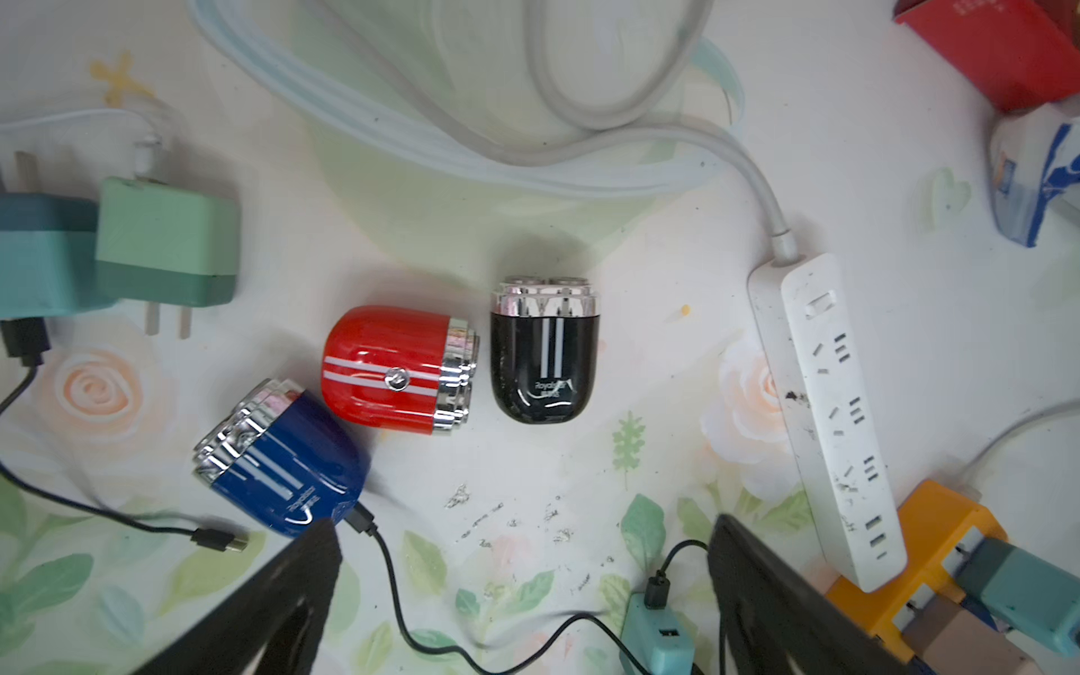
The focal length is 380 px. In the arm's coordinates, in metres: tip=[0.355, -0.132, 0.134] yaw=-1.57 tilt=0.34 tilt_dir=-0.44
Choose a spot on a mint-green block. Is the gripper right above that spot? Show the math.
Mint-green block: at (166, 256)
Where the gripper would land: (498, 398)
Gap right in the image ≈ -0.137 m
Gap up in the image ≈ 0.066 m
Image right, in the arm's axes = (cos(yaw), sin(yaw)) = (cos(-1.57), sin(-1.57)) = (0.001, -1.000)
Image up, in the arm's axes = (-sin(yaw), cos(yaw)) = (1.000, 0.001)
Move = gap right · image right + gap up · image up = -0.137 · (0.001, -1.000) + 0.066 · (1.000, 0.001) = (0.066, 0.137) m
Target = tip + move = (0.355, -0.132) + (0.066, 0.137) = (0.421, 0.005) m
Length of the move = √(0.066² + 0.137²) = 0.152 m
Lined up (within 0.02 m)? 0.152 ≥ 0.02, so no
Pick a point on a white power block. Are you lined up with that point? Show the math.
White power block: at (796, 293)
Where the gripper would land: (498, 398)
Gap right in the image ≈ 0.172 m
Gap up in the image ≈ 0.048 m
Image right, in the arm's axes = (cos(yaw), sin(yaw)) = (cos(-1.57), sin(-1.57)) = (0.001, -1.000)
Image up, in the arm's axes = (-sin(yaw), cos(yaw)) = (1.000, 0.001)
Move = gap right · image right + gap up · image up = 0.172 · (0.001, -1.000) + 0.048 · (1.000, 0.001) = (0.048, -0.172) m
Target = tip + move = (0.355, -0.132) + (0.048, -0.172) = (0.403, -0.304) m
Length of the move = √(0.048² + (-0.172)²) = 0.179 m
Lined up (within 0.02 m)? 0.179 ≥ 0.02, so no
